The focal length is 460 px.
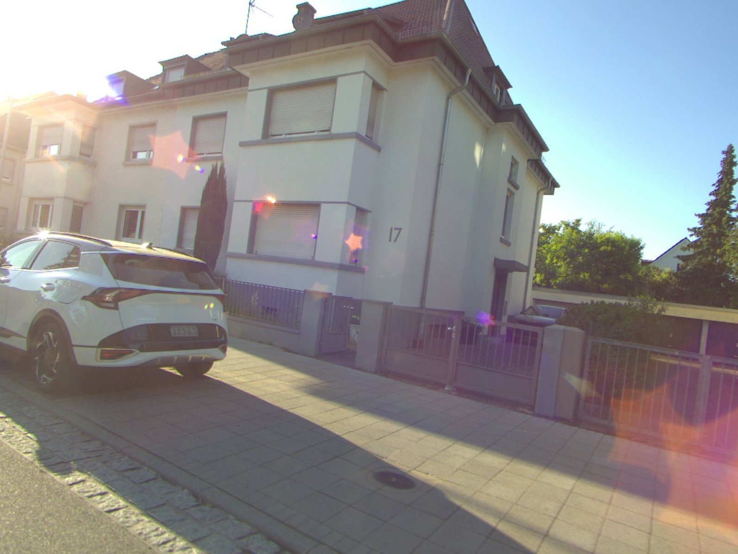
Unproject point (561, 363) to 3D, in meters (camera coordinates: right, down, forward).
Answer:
(2.64, 1.13, 6.05)

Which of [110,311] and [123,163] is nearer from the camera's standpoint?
[110,311]

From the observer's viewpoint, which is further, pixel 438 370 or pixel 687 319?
pixel 687 319

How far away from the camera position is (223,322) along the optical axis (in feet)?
18.7

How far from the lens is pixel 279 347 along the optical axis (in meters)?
9.02

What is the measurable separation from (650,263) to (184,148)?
60106mm

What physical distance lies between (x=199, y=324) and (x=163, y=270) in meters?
0.71

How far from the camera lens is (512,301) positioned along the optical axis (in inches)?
736

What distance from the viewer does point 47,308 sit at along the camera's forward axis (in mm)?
4614

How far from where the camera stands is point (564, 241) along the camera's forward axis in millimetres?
34666

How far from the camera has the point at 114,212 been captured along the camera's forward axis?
1892 cm

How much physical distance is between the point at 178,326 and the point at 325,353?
4.23m

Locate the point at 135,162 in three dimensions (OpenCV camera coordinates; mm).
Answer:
(-8917, -4227, 18240)

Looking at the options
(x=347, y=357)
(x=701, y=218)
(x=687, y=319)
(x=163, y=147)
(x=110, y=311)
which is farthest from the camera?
(x=701, y=218)

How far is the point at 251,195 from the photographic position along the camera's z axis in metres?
13.0

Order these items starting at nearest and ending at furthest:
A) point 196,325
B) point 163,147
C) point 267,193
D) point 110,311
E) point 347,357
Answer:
point 110,311 < point 196,325 < point 347,357 < point 267,193 < point 163,147

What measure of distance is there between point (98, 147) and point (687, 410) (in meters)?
22.3

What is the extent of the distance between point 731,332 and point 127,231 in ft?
89.9

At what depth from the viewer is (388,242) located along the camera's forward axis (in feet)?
37.7

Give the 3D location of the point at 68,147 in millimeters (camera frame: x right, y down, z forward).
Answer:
(-12110, -5015, 19360)

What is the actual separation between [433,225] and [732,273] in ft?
114

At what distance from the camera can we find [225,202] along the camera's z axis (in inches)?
567

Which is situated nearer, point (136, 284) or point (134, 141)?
point (136, 284)
